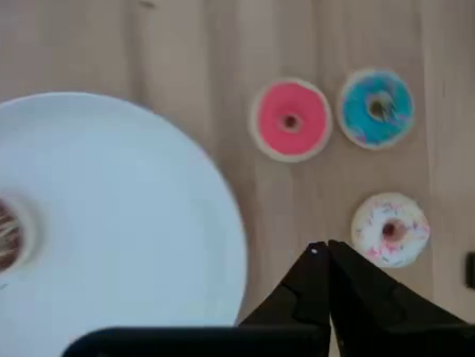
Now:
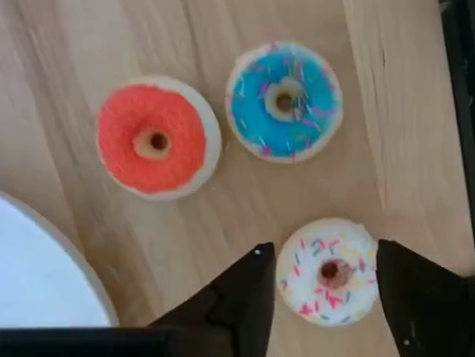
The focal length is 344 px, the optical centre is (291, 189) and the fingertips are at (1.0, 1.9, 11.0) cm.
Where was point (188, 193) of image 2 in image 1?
[306, 159]
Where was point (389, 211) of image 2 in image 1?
[435, 194]
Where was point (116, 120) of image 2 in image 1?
[271, 103]
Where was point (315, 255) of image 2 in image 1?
[385, 213]
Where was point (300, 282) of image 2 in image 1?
[371, 231]
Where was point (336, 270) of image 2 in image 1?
[394, 229]
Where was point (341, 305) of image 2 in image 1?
[396, 252]
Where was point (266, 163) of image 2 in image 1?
[357, 147]
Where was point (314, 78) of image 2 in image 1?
[401, 96]
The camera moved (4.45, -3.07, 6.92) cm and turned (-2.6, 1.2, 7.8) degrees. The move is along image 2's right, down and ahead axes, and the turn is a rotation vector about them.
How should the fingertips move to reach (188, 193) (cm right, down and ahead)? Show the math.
Match in image 1: (306, 159)
Lens distortion: small
Corrected for the turn = (306, 159) rotated by (2.6, -1.2, -7.8) degrees = (294, 142)
Shift in x = 294 − 188 = 106 px
Pixels from centre = 294 − 291 = 3 px
Depth = (focal length × move right − pixels from centre × move ahead) / shift = (344 × 4.45 − 3 × 6.92) / 106 = (1530.8 − 20.76) / 106 = 1510.04 / 106 = 14.2 cm
Right of the camera = (x − centre x) × depth / focal length = (188 − 291) × 14.2 / 344 = -4.3 cm
Down from the camera = (y − centre y) × depth / focal length = (193 − 189) × 14.2 / 344 = 0.2 cm
Offset = (right, down, depth) − fingertips = (-4.3, 0.2, 14.2) − (1.0, 1.9, 11.0) = (-5.3, -1.7, 3.2) cm
If I closed now, would that point be between the fingertips? no
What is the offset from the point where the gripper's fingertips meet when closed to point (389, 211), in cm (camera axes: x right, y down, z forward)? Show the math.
Match in image 1: (435, 194)
Lens distortion: small
Corrected for the turn = (435, 194) rotated by (2.6, -1.2, -7.8) degrees = (425, 159)
Shift in y = 159 − 211 = -52 px
Pixels from centre = 159 − 189 = -30 px
Depth = (focal length × move down − pixels from centre × move ahead) / shift = (344 × (-3.07) − (-30) × 6.92) / (-52) = (-1056.08 − (-207.6)) / (-52) = -848.48 / (-52) = 16.3 cm
Right of the camera = (x − centre x) × depth / focal length = (389 − 291) × 16.3 / 344 = 4.6 cm
Down from the camera = (y − centre y) × depth / focal length = (211 − 189) × 16.3 / 344 = 1.0 cm
Offset = (right, down, depth) − fingertips = (4.6, 1.0, 16.3) − (1.0, 1.9, 11.0) = (3.6, -0.9, 5.3) cm
If I closed now, would that point be between the fingertips? no
